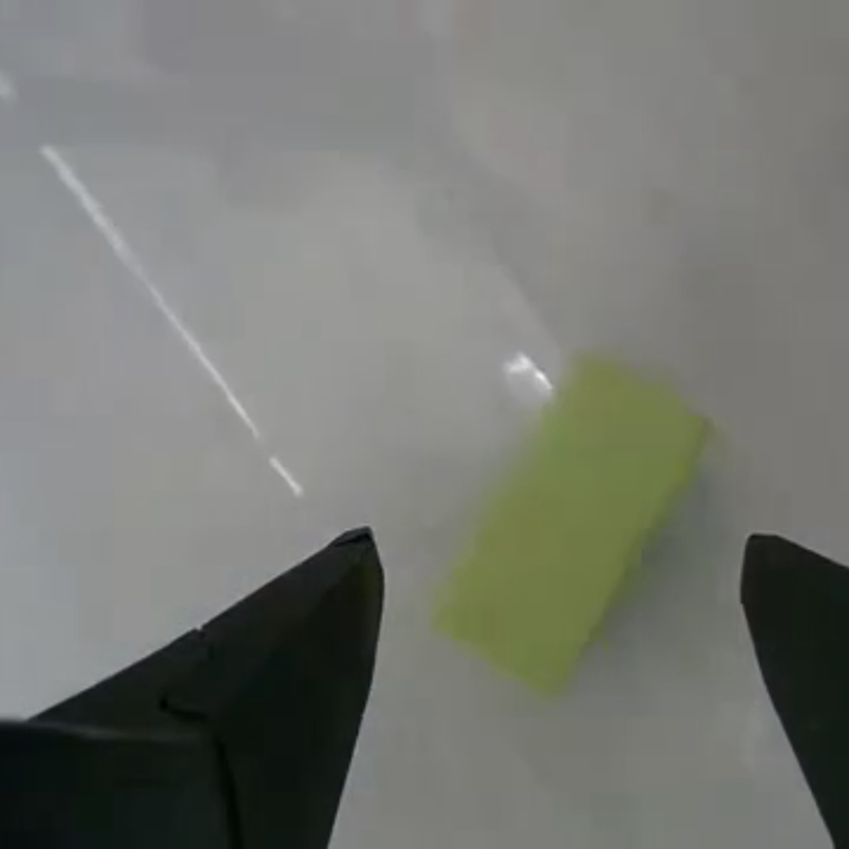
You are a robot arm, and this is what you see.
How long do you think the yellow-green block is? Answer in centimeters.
6.3
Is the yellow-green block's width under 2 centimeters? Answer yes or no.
no
